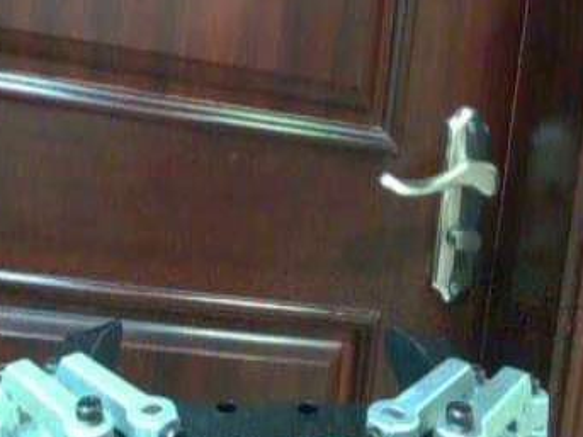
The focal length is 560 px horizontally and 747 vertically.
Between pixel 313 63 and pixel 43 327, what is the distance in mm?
330

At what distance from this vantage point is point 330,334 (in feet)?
1.963

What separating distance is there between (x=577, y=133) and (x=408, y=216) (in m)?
0.160

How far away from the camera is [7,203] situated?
0.508 m

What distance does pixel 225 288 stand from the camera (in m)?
0.566

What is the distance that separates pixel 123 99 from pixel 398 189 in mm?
268

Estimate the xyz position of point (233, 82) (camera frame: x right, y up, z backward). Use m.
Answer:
(-0.057, 0.100, -0.536)

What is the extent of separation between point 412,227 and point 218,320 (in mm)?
212

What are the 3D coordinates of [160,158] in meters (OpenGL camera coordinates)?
(-0.128, 0.043, -0.532)

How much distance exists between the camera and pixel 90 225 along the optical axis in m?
0.527

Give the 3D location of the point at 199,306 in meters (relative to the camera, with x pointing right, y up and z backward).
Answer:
(-0.094, -0.066, -0.563)

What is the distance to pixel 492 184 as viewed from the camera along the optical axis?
22.25 inches

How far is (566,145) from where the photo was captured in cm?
53.0

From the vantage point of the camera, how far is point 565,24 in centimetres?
53.5

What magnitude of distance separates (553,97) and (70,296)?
48.1cm

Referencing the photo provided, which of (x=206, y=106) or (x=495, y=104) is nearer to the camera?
(x=206, y=106)

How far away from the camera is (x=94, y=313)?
1.774 ft

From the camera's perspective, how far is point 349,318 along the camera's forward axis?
60.0 cm

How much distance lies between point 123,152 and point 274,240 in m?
0.164

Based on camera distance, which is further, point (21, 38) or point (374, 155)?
point (374, 155)

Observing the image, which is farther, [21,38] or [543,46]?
[543,46]
